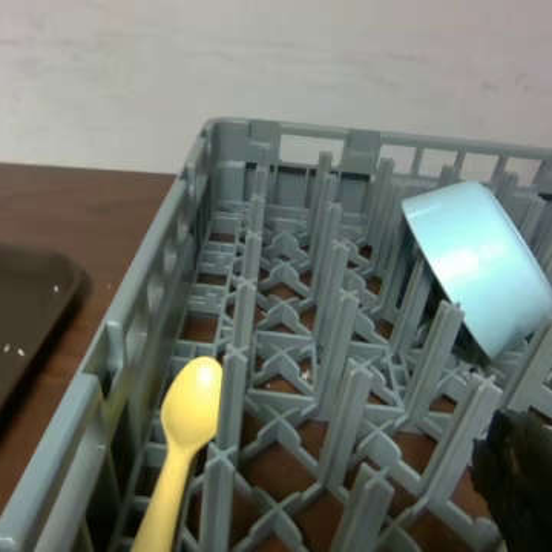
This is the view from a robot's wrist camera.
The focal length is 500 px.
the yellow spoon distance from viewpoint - 10 inches
